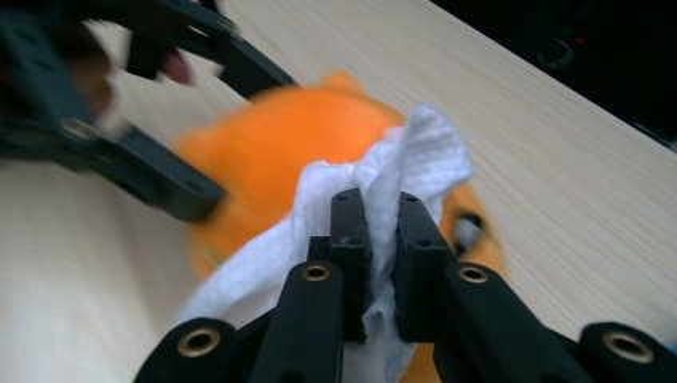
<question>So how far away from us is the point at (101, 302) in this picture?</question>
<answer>about 16.9 cm</answer>
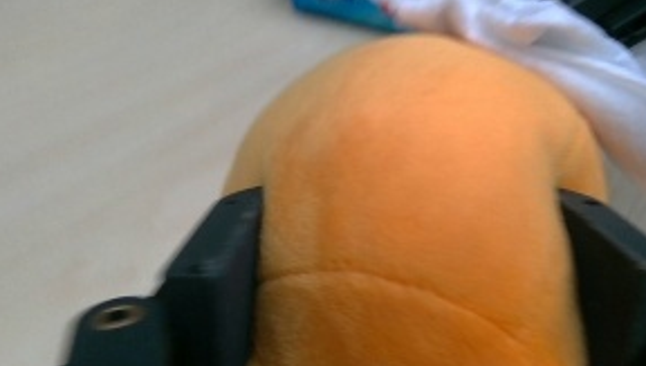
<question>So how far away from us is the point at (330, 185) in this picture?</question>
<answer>about 8.3 cm</answer>
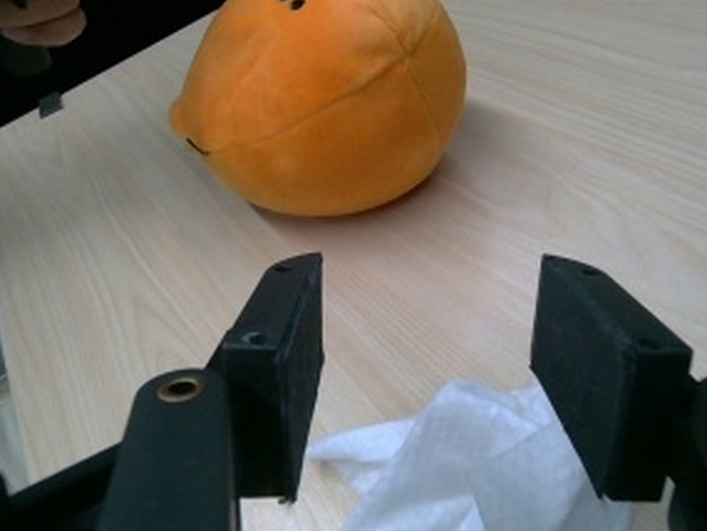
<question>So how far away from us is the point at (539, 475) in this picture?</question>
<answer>about 13.8 cm</answer>
